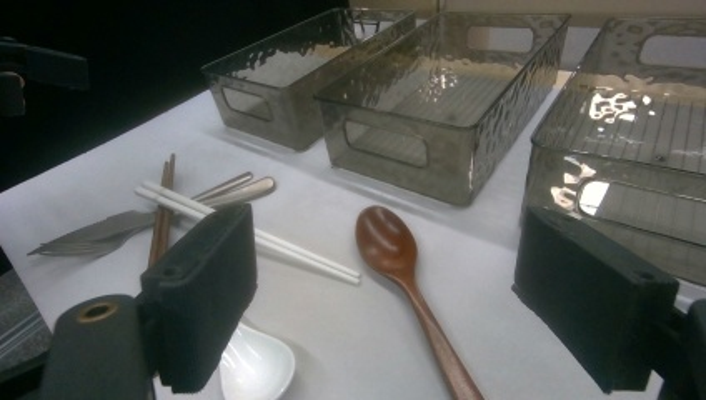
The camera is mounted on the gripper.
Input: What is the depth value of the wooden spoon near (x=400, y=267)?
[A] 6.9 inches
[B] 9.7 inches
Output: B
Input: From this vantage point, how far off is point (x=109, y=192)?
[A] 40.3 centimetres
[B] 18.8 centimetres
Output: A
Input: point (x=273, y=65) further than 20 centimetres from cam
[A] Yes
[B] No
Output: A
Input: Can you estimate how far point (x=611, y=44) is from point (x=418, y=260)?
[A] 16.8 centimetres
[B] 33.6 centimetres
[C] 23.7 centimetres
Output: B
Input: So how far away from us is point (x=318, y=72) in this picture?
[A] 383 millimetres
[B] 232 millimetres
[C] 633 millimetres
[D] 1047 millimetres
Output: A
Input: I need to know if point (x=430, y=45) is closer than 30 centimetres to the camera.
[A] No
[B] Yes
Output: A
